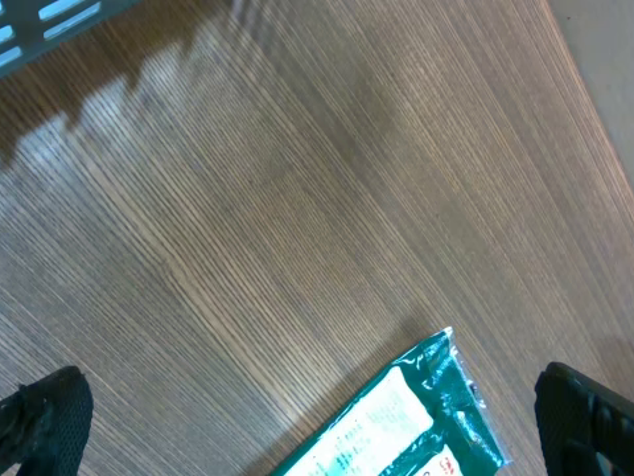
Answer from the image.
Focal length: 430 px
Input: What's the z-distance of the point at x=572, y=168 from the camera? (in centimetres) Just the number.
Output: 37.6
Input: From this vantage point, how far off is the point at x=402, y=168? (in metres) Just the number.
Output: 0.301
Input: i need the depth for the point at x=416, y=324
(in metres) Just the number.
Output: 0.306
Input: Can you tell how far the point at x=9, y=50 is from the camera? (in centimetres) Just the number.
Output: 15.8
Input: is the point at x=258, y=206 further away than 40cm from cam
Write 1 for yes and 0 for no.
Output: 0
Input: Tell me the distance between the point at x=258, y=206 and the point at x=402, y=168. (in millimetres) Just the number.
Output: 108
